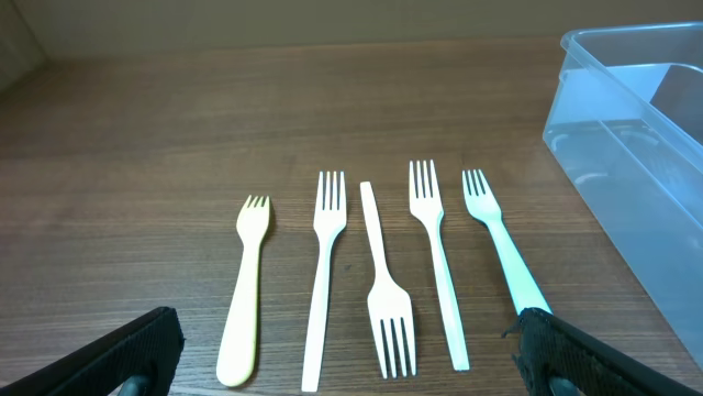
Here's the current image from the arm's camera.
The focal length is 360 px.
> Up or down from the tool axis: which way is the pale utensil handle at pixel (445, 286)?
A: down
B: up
A: down
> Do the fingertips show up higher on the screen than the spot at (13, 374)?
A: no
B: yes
B: yes
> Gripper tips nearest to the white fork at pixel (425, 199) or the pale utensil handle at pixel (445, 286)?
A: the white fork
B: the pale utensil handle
B: the pale utensil handle
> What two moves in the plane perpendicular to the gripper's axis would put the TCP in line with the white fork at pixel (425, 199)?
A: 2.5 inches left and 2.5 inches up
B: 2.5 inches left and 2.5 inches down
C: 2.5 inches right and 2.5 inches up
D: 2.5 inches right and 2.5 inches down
D: 2.5 inches right and 2.5 inches down
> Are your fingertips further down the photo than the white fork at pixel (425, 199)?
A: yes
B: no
A: yes
